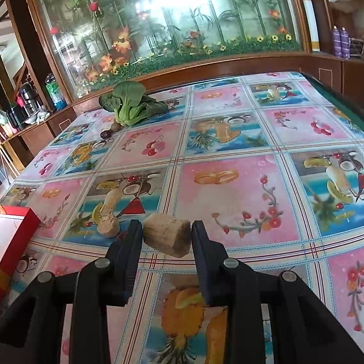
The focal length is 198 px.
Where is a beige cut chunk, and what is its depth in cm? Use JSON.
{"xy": [167, 238], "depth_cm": 11.0}
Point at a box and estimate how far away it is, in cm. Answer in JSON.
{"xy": [22, 230], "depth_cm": 21.5}
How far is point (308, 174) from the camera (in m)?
0.180
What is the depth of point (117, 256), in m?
0.083
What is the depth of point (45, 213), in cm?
26.8
